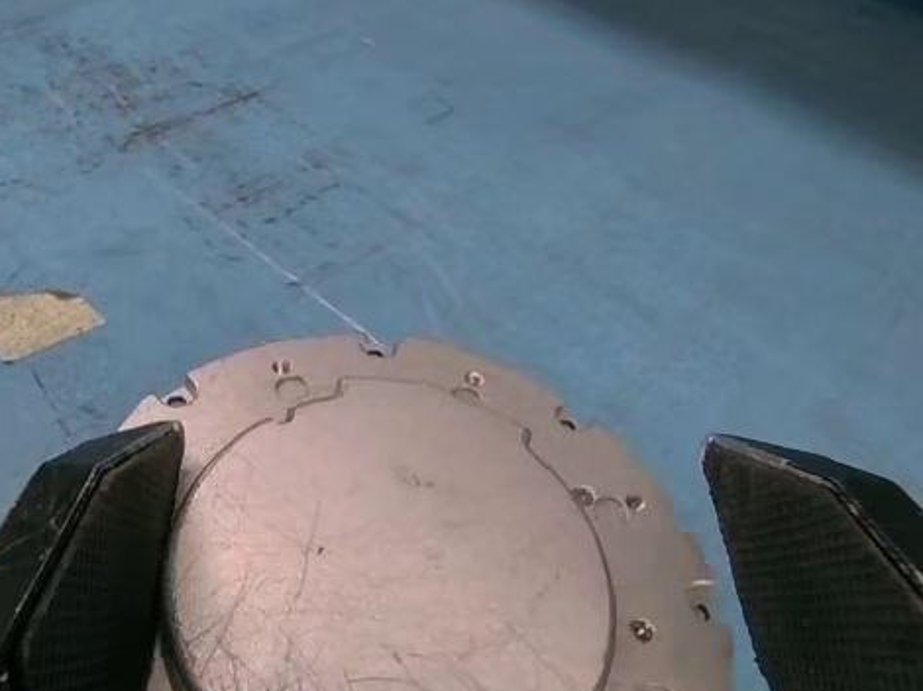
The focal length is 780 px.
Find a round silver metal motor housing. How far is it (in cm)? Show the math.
Pixel: (444, 631)
Endpoints: (165, 589), (709, 591)
Size in pixels = sqrt((709 - 165)^2 + (591 - 589)^2) = 544 px
Actual size: about 6.3 cm
Distance = focal length * actual size / size in pixels = 780 * 6.3 / 544 = 9.0 cm
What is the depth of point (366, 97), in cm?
26.5
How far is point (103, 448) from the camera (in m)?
0.087
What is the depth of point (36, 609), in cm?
6.3
